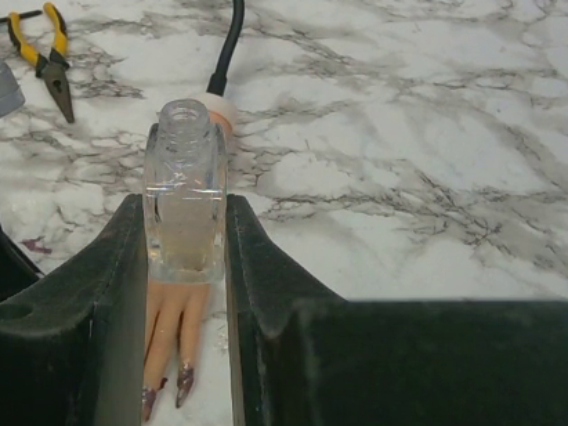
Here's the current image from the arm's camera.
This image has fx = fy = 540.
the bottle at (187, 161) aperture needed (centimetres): 2.0
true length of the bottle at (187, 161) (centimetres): 4.7
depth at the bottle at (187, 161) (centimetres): 13.1
